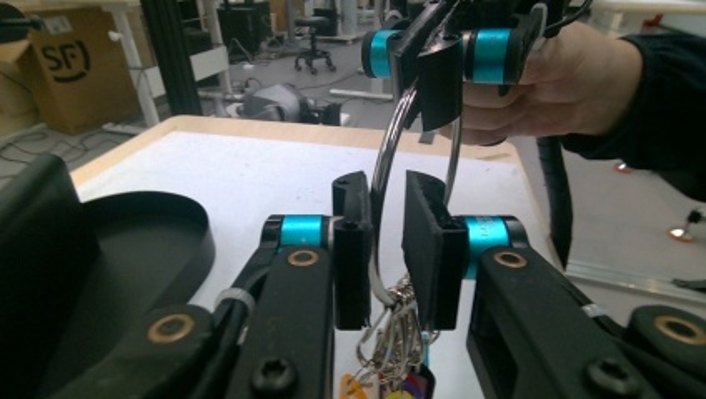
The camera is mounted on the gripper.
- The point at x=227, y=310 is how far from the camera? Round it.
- 0.07 m
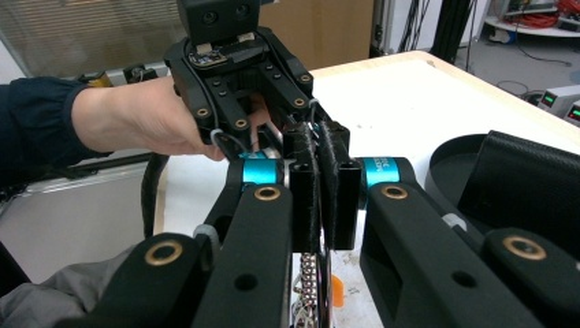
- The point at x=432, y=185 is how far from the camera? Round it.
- 0.30 m
